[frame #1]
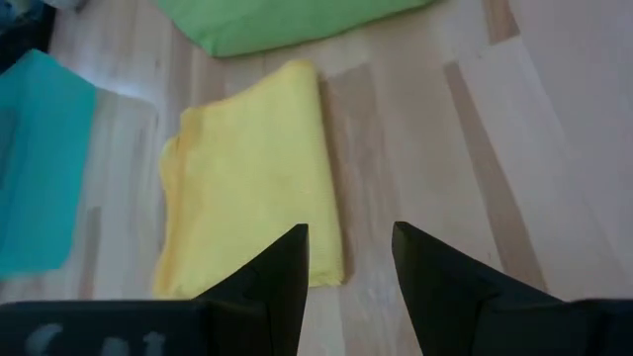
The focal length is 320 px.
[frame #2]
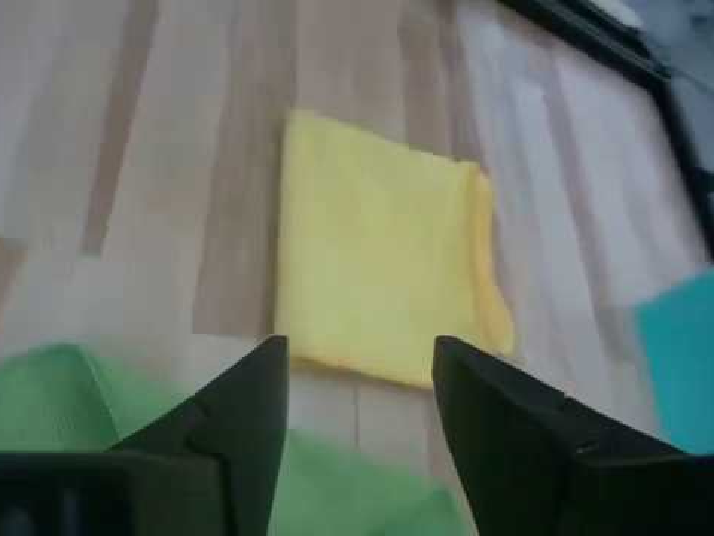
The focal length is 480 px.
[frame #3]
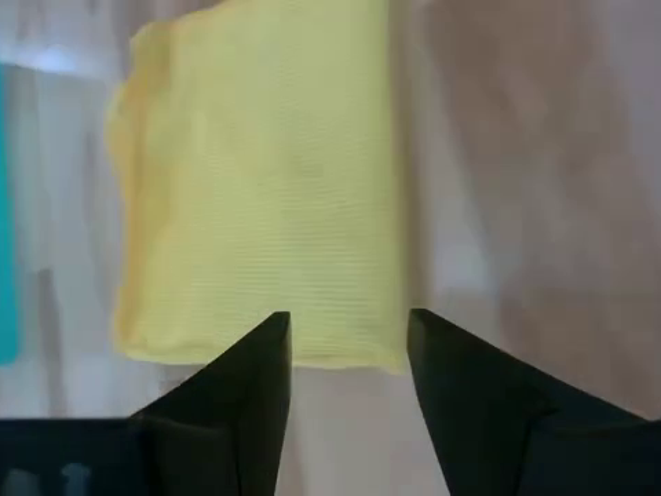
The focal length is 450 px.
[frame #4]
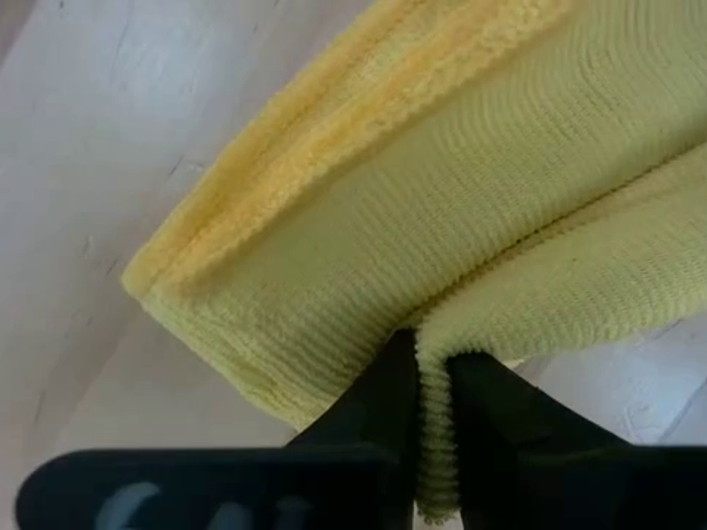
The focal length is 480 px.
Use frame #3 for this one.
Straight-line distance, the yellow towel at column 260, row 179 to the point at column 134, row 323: 7.9 cm.
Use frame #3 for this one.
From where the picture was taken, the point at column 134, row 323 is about 17.5 cm away.
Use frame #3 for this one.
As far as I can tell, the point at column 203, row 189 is 16.9 cm from the camera.
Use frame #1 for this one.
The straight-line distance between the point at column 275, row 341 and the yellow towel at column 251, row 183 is 19.0 cm.
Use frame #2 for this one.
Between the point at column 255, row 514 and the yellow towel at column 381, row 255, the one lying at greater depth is the yellow towel at column 381, row 255.
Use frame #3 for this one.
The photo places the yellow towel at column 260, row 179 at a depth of 15.9 cm.
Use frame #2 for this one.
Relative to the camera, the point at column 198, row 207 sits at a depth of 24.0 cm.
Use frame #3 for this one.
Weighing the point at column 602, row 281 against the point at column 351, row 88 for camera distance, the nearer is the point at column 602, row 281.
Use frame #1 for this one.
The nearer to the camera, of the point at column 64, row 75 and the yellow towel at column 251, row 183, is the yellow towel at column 251, row 183.
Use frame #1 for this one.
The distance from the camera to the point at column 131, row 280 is 29.1 cm.
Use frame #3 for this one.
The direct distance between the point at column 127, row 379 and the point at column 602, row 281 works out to 22.8 cm.
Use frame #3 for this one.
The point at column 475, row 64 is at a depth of 15.0 cm.
